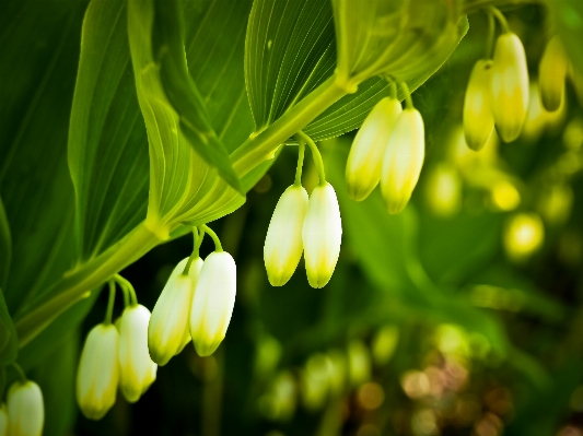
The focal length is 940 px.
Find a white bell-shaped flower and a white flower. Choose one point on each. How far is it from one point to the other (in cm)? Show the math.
White bell-shaped flower: at (510, 86), depth: about 16.7 cm
White flower: at (173, 314), depth: about 17.0 cm
Gap across the image: about 7.3 cm
Depth gap = 17.0 - 16.7 = 0.3 cm
Straight-line distance = sqrt(gap across the image^2 + depth gap^2) = sqrt(7.3^2 + 0.3^2) = 7.3 cm
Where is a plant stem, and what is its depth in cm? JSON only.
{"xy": [84, 282], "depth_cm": 17.8}
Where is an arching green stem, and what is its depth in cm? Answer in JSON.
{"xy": [314, 155], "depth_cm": 16.5}
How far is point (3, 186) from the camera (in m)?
0.196
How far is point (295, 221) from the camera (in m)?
0.169
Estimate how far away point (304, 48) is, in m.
0.170
